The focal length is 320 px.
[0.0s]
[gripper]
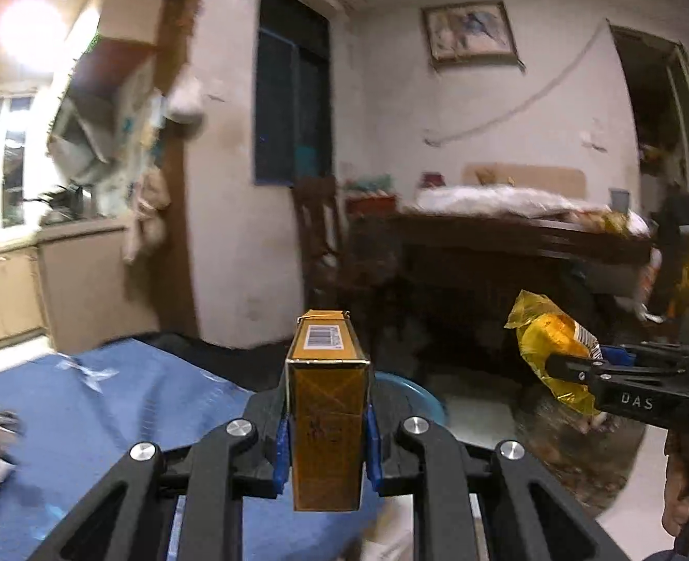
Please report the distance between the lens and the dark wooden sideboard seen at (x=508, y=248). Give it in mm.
680 mm
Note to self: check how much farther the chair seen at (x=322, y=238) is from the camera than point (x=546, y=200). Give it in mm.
752 mm
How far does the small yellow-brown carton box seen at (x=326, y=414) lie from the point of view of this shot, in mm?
84 mm
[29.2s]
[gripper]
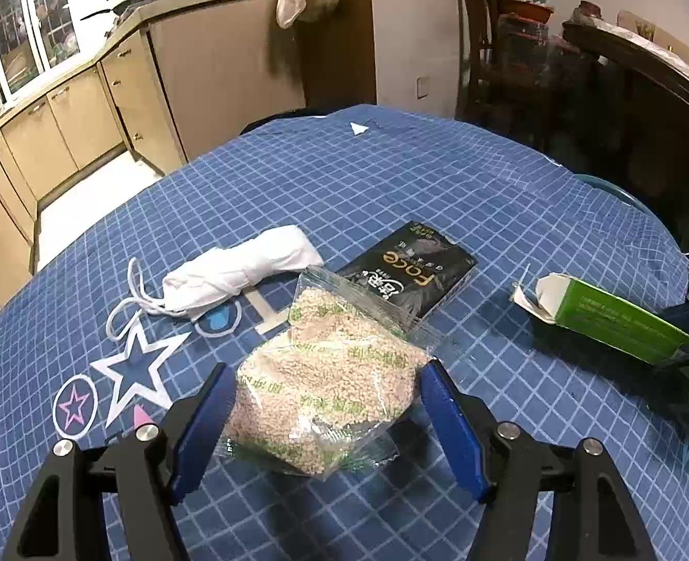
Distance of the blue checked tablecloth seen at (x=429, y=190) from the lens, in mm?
234 mm
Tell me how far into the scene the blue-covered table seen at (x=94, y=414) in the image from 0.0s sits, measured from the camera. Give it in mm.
297 mm
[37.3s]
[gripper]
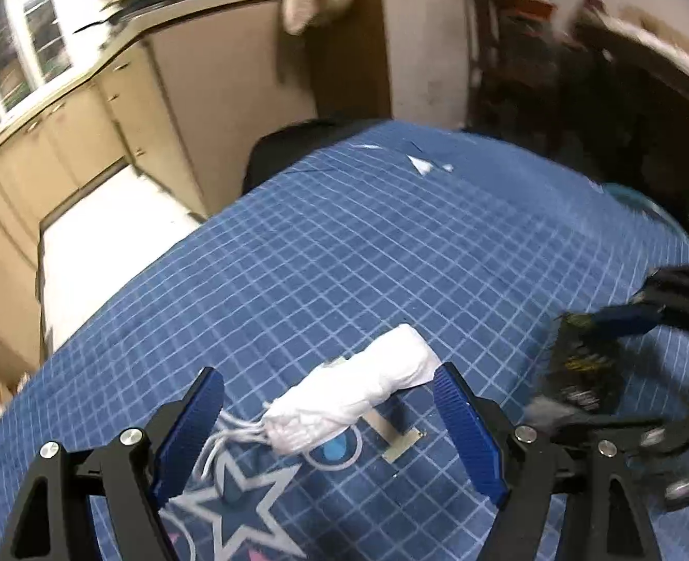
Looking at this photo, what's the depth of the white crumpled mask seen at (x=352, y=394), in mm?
131 mm
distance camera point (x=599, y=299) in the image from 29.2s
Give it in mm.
114 mm
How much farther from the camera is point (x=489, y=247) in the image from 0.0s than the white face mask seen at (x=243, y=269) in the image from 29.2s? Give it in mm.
546 mm
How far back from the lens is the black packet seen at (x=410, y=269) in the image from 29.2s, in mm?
155 mm
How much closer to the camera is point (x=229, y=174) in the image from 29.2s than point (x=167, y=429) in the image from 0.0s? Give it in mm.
103 mm
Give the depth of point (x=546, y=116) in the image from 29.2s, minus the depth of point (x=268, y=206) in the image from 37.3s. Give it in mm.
1020 mm
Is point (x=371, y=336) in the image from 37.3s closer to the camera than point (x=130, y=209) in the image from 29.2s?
Yep
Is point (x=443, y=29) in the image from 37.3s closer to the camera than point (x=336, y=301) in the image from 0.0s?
Yep
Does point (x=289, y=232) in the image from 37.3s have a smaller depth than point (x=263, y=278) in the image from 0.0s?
Yep
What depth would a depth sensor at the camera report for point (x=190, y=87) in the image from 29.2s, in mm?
744 mm
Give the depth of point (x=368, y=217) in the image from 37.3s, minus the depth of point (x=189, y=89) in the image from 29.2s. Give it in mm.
-506 mm
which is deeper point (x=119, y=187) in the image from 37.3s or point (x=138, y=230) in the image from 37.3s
Point (x=119, y=187) in the image from 37.3s
